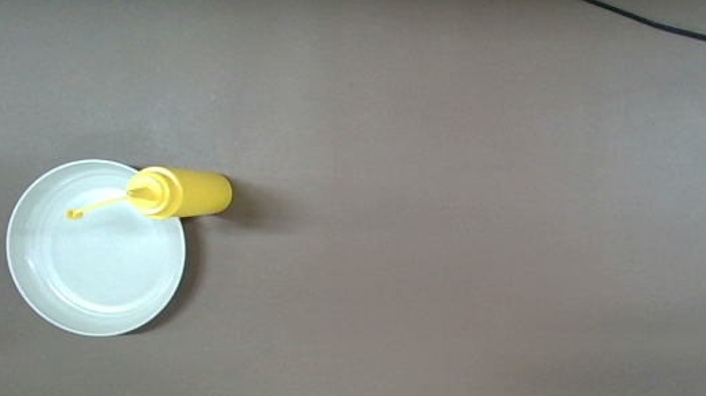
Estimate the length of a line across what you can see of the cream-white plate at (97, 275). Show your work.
Real size ≈ 19.9 cm
Opposite edges: (34, 182), (151, 317)
Size in the image = √((151 - 34)² + (317 - 182)²) = 179 px
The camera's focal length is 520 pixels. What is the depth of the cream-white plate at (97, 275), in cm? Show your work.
Distance from the camera = focal length · real size / size in the image = 520 · 19.9 / 179 = 57.8 cm
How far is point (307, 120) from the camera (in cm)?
60.0
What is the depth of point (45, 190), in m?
0.58
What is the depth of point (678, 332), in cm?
62.0
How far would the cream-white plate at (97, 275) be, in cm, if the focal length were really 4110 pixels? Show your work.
Distance from the camera = focal length · real size / size in the image = 4110 · 19.9 / 179 = 456.9 cm
